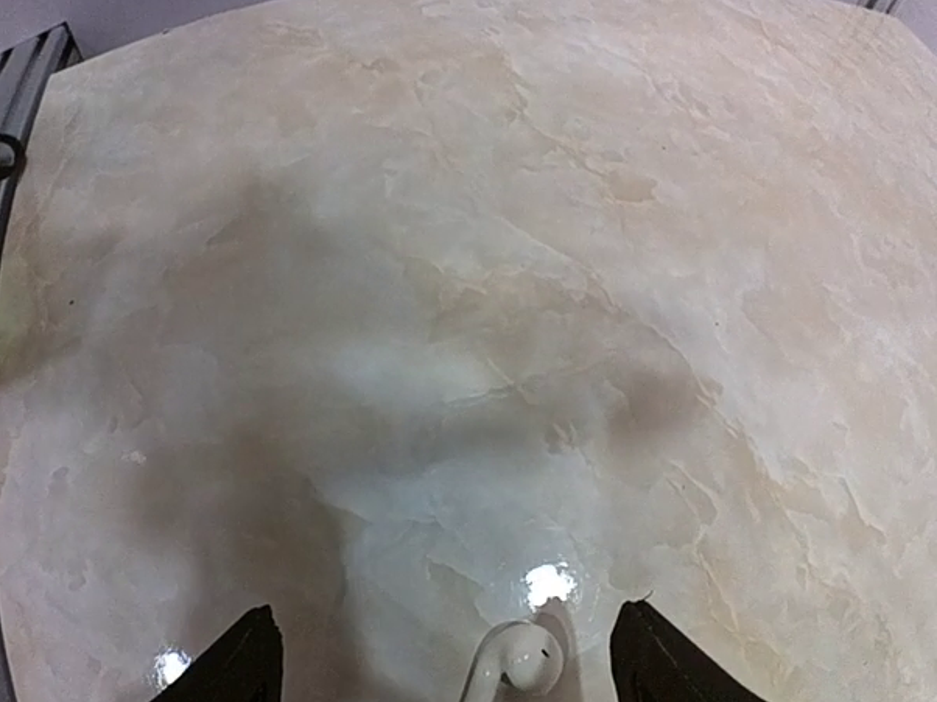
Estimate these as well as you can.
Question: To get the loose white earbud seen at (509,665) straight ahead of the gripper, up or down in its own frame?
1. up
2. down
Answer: 2

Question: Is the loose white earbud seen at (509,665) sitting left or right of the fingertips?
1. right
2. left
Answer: 1

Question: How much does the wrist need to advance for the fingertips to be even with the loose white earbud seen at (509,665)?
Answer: 0.7 cm

